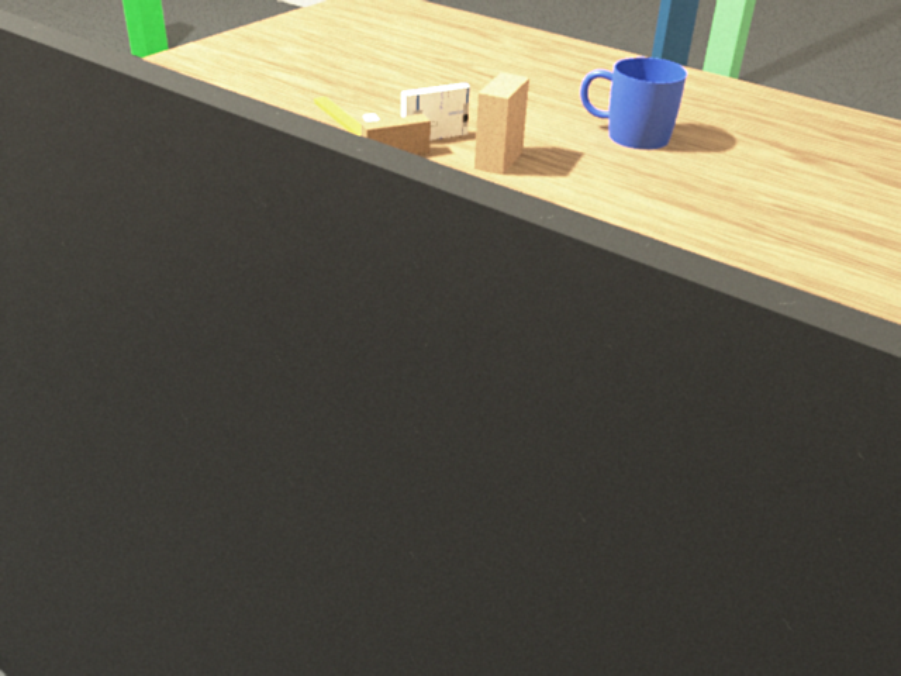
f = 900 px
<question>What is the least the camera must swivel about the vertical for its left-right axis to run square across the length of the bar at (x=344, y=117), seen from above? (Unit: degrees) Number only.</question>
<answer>33</answer>
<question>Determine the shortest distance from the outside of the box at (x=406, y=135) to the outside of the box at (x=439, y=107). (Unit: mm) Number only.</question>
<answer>11</answer>
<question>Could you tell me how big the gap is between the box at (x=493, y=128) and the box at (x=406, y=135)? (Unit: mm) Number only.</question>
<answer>62</answer>
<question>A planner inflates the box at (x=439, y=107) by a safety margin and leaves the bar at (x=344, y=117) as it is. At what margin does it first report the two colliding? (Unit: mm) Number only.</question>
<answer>29</answer>
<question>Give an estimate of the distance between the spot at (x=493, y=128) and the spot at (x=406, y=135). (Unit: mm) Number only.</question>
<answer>107</answer>
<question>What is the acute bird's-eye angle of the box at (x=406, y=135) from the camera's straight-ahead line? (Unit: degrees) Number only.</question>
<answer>65</answer>
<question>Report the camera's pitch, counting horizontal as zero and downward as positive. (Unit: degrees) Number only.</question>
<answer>36</answer>
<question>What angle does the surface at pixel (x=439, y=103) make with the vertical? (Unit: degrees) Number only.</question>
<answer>0</answer>
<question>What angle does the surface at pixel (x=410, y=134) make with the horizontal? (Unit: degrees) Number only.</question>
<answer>90</answer>
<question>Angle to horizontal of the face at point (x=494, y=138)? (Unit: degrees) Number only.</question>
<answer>90</answer>
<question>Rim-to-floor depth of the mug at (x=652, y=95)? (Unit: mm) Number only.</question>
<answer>84</answer>
